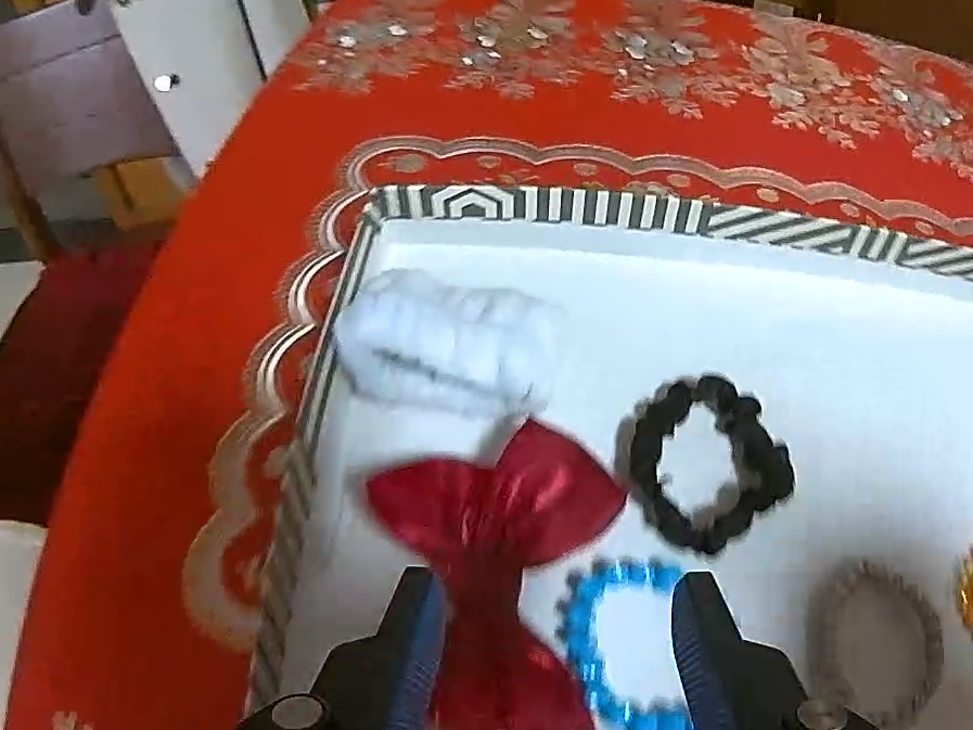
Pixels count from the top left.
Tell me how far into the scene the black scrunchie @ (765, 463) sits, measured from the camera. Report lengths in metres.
Approx. 0.242 m.
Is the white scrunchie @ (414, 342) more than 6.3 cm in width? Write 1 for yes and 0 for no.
0
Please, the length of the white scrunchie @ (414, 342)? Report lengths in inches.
Approx. 3.1 in.
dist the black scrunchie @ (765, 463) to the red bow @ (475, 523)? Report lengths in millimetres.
Approx. 110 mm.
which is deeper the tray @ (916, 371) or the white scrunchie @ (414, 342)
The tray.
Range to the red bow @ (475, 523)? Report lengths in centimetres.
Approx. 21.3 cm.
